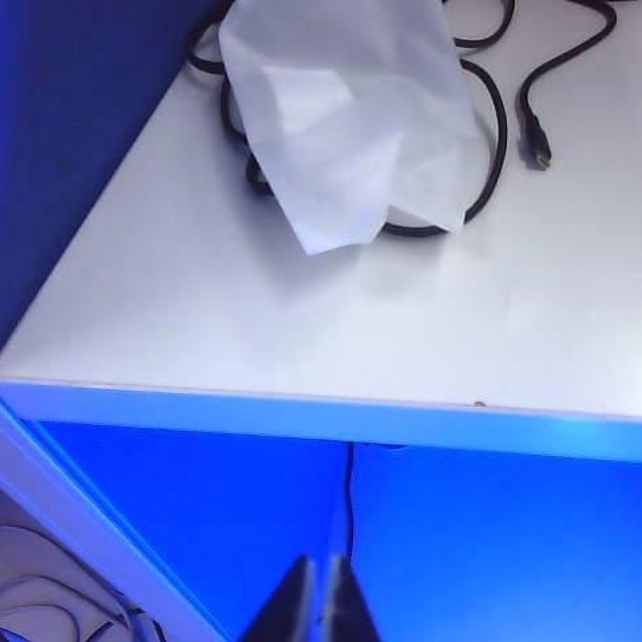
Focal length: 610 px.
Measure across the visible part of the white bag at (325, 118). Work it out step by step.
Physical span ≈ 10.1 cm
Endpoints: (244, 132), (468, 95)
Span in the image = √((468 - 244)² + (132 - 95)²) = 227 px
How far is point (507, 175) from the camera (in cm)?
27.0
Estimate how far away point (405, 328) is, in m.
0.217
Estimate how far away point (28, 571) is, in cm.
102.0
